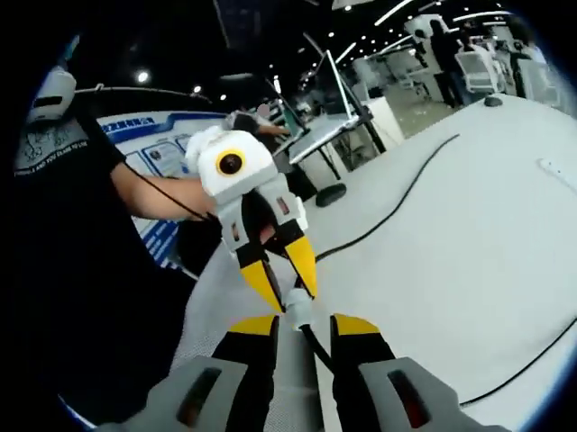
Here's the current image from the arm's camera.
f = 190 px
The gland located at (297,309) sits 116 millimetres from the camera.
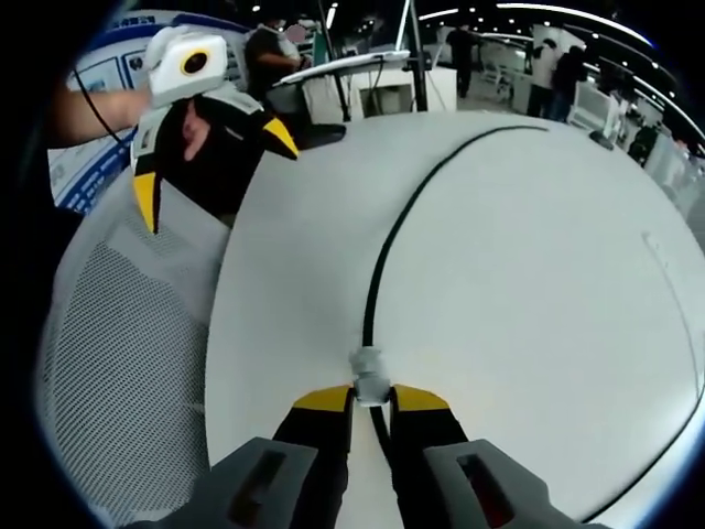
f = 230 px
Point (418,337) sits 150 millimetres from the camera.
